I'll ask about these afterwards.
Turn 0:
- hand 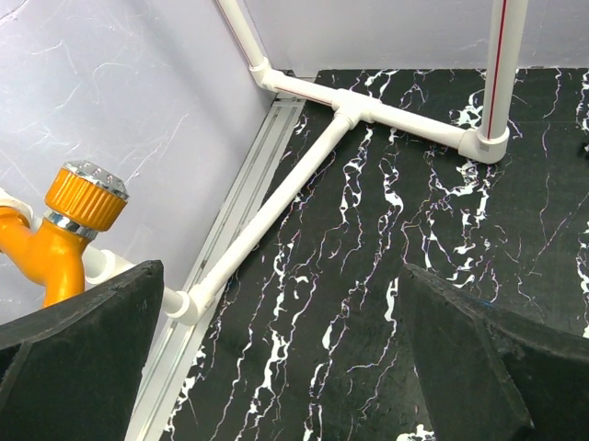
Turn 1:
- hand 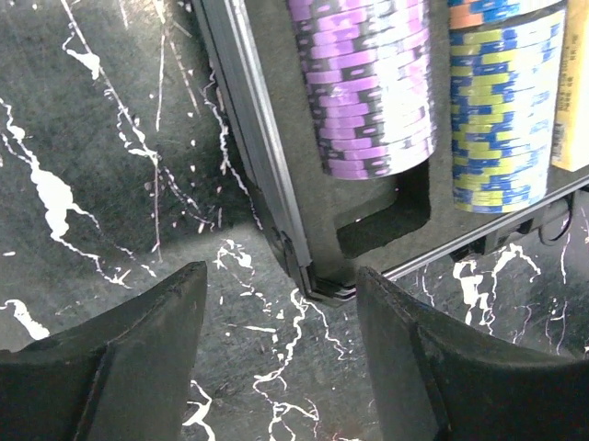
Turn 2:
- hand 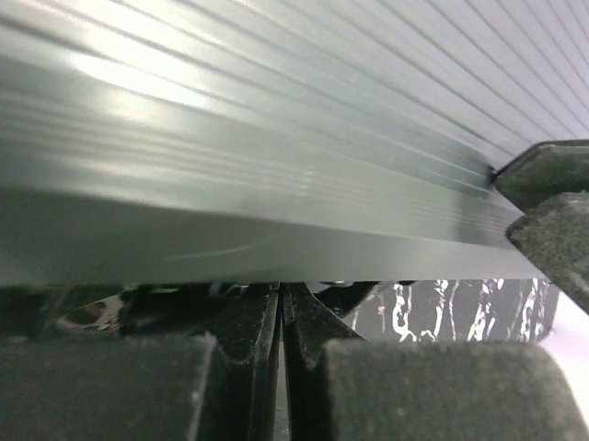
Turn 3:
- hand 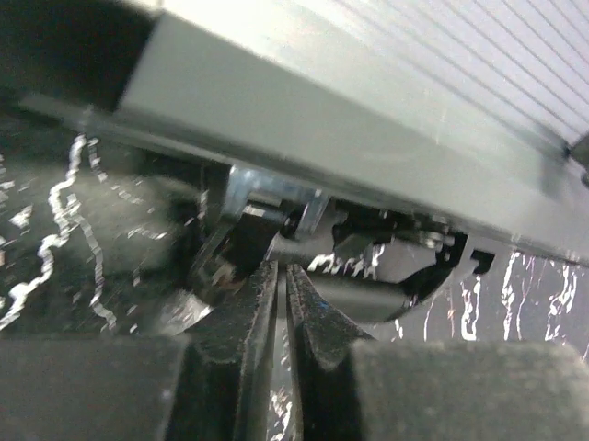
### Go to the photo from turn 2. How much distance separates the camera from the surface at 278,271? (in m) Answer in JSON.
{"estimate_m": 0.062}

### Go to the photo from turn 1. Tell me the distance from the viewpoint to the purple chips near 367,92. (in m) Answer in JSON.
{"estimate_m": 0.109}

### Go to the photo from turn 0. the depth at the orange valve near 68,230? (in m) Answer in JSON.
{"estimate_m": 0.204}

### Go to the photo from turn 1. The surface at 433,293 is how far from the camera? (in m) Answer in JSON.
{"estimate_m": 0.259}

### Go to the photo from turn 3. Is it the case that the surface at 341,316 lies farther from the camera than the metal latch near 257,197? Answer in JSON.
{"estimate": false}

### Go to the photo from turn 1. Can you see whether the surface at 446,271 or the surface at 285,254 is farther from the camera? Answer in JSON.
{"estimate": "surface at 446,271"}

